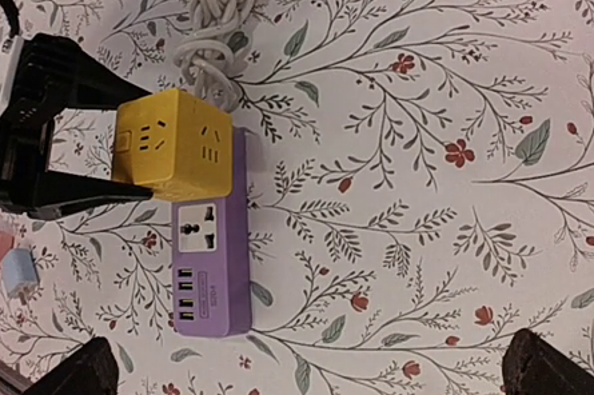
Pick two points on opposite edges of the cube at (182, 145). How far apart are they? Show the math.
True size ≈ 8.0 cm
Opposite edges: (114, 145), (232, 145)
Size in pixels = 232 − 114 = 118 px
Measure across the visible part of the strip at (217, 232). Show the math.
True size ≈ 5.5 cm
Opposite edges: (172, 233), (247, 232)
Size in pixels = √((247 − 172)² + (233 − 232)²) = 75 px
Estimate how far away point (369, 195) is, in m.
0.300
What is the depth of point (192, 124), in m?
0.280
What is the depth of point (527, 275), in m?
0.244
